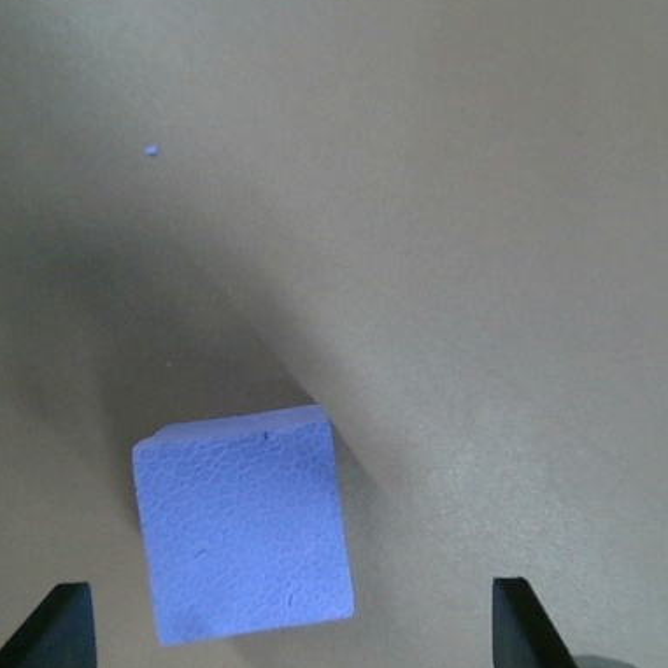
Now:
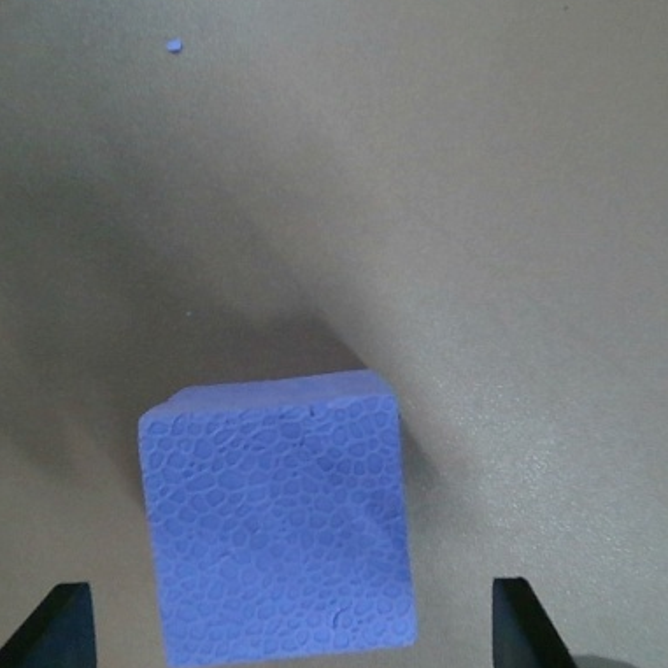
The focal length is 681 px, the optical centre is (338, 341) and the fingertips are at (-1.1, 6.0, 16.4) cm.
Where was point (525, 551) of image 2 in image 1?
[453, 549]
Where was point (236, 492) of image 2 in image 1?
[210, 501]
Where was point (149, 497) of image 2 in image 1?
[142, 508]
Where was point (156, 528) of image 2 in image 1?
[148, 533]
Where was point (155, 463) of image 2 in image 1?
[146, 482]
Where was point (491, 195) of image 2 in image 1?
[411, 259]
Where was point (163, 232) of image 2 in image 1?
[146, 299]
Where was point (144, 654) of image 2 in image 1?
[139, 634]
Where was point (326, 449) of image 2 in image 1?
[278, 465]
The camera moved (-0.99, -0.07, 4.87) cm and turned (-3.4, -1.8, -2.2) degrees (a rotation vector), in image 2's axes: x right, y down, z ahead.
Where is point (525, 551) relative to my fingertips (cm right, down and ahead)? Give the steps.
In image 1: (453, 549)
Lens distortion: small
Corrected for the turn = (453, 549) rotated by (3.4, 1.8, 2.2) degrees = (466, 511)
Shift in x = 466 − 525 = -59 px
Pixels from centre = 466 − 338 = 128 px
Depth = (focal length × move right − pixels from centre × move ahead) / shift = (681 × (-0.99) − 128 × 4.87) / (-59) = (-674.19 − 623.36) / (-59) = -1297.55 / (-59) = 22.0 cm
Right of the camera = (x − centre x) × depth / focal length = (525 − 338) × 22.0 / 681 = 6.0 cm
Down from the camera = (y − centre y) × depth / focal length = (551 − 341) × 22.0 / 681 = 6.8 cm
From the fingertips = (right, down, depth) − fingertips = (6.0, 6.8, 22.0) − (-1.1, 6.0, 16.4) = (7.1, 0.8, 5.6) cm
Would the fingertips close on that exact spot? no
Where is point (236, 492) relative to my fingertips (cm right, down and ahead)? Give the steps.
In image 1: (210, 501)
Lens distortion: small
Corrected for the turn = (210, 501) rotated by (3.4, 1.8, 2.2) degrees = (228, 454)
Shift in y = 454 − 492 = -38 px
Pixels from centre = 454 − 341 = 113 px
Depth = (focal length × move down − pixels from centre × move ahead) / shift = (681 × (-0.07) − 113 × 4.87) / (-38) = (-47.67 − 550.31) / (-38) = -597.98 / (-38) = 15.7 cm
Right of the camera = (x − centre x) × depth / focal length = (236 − 338) × 15.7 / 681 = -2.4 cm
Down from the camera = (y − centre y) × depth / focal length = (492 − 341) × 15.7 / 681 = 3.5 cm
From the fingertips = (right, down, depth) − fingertips = (-2.4, 3.5, 15.7) − (-1.1, 6.0, 16.4) = (-1.3, -2.5, -0.7) cm
Would the fingertips close on that exact spot? no
